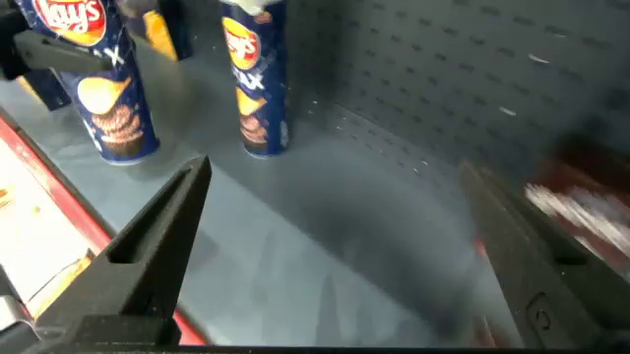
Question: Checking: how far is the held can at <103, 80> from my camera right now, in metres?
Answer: 0.300m

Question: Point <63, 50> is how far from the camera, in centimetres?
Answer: 26.8cm

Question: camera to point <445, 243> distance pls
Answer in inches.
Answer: 14.4in

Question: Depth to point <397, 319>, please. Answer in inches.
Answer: 12.4in

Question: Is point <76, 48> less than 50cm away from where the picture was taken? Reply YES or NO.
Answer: YES

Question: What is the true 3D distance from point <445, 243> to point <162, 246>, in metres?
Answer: 0.346m

